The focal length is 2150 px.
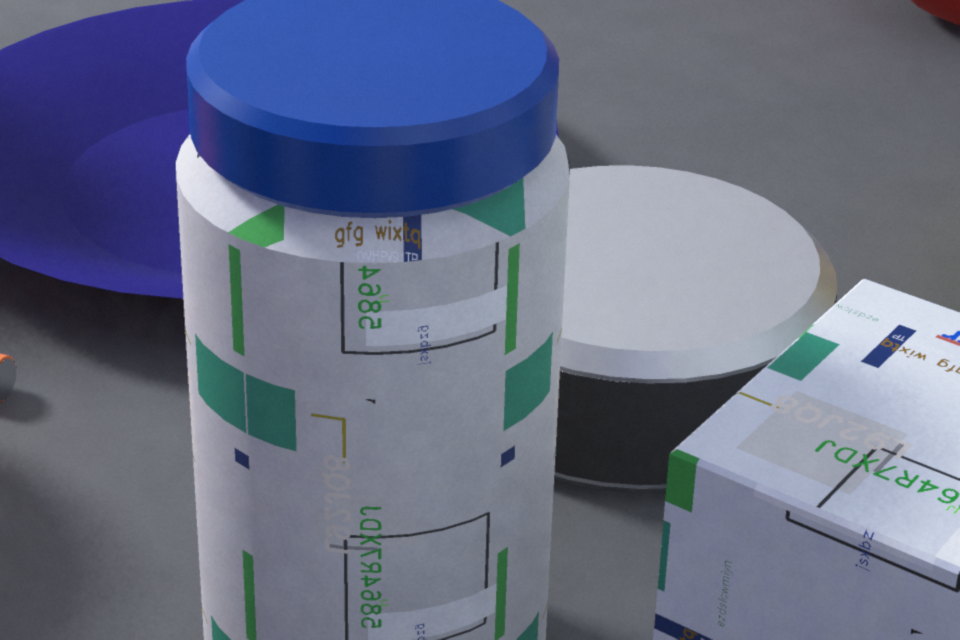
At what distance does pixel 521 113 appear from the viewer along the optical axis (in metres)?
0.316

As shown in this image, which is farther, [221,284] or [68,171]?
[68,171]

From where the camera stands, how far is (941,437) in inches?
12.80

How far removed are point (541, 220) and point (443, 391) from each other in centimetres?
3.0

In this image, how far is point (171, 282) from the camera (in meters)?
0.482

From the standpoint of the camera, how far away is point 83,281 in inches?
18.53

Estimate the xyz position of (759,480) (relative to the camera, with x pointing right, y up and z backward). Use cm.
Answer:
(4.1, -2.4, -31.5)

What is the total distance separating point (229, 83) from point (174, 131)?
0.251 metres

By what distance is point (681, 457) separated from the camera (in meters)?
0.320

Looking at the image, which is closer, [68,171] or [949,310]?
[949,310]

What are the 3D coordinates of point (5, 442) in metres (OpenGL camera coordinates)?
(-0.100, -0.026, -0.453)

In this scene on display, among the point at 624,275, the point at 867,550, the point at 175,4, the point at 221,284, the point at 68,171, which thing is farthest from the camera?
the point at 175,4

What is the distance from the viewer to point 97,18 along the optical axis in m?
0.586

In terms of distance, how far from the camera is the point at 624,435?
0.431 metres

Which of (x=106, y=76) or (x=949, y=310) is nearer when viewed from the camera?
(x=949, y=310)

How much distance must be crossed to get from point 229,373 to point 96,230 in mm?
195

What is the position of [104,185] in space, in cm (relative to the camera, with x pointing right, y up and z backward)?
(-9.4, 3.4, -53.9)

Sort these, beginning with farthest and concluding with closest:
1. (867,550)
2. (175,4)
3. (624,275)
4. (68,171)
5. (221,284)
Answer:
1. (175,4)
2. (68,171)
3. (624,275)
4. (221,284)
5. (867,550)

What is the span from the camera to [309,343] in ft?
1.060

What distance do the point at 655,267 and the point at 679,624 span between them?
0.425ft

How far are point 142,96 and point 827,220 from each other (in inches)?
7.25

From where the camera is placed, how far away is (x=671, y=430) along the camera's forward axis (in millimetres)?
430

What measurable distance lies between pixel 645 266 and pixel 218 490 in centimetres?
13.2
